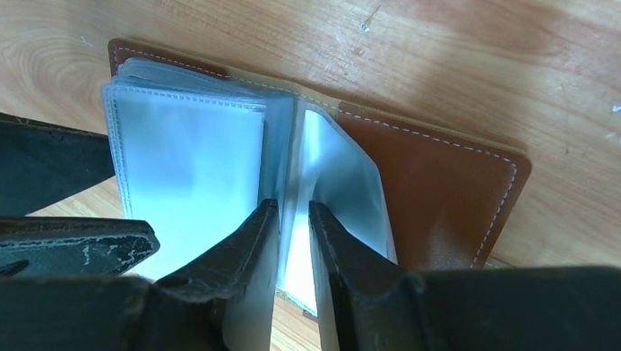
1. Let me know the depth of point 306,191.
Depth: 14.2 cm.
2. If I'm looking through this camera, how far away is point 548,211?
11.7 cm.
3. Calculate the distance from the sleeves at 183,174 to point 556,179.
Roughly 12.3 cm in a straight line.
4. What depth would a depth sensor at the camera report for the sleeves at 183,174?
About 14.3 cm.
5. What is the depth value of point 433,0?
Looks like 10.4 cm.
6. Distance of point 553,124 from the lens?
About 10.6 cm.
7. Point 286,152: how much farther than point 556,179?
About 2.6 cm further away.
